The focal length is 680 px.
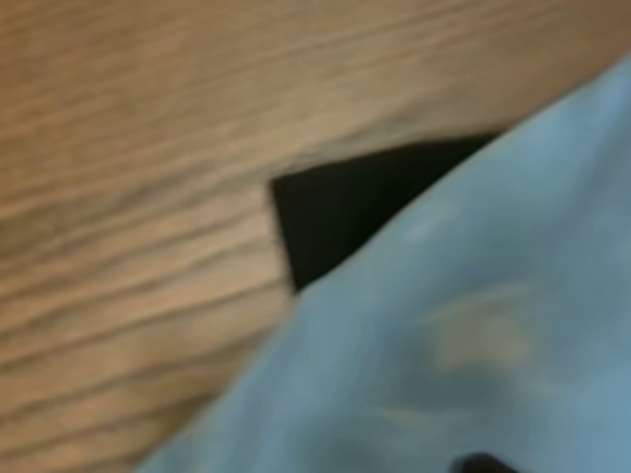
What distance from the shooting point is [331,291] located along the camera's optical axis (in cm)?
15.1

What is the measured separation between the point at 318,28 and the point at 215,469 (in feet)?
0.35

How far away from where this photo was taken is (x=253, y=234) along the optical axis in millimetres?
165

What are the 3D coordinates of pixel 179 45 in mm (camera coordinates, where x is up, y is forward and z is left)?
(48, 169, 34)

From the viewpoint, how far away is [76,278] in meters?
0.17

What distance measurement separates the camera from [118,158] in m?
0.17

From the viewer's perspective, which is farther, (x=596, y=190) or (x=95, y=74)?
(x=95, y=74)

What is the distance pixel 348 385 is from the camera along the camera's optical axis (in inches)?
5.98

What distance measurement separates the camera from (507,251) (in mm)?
154

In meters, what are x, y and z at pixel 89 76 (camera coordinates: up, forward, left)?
(0.042, 0.170, 0.059)

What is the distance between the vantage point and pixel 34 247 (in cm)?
16.8

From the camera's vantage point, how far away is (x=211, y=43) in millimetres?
169

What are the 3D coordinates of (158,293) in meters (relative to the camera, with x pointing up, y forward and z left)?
(-0.014, 0.165, 0.039)

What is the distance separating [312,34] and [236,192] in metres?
0.04

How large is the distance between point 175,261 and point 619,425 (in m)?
0.10

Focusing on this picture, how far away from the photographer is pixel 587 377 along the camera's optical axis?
15.0 cm

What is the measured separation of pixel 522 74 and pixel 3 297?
137 millimetres

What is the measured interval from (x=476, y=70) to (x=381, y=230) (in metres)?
0.04

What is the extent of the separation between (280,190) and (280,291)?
0.079ft
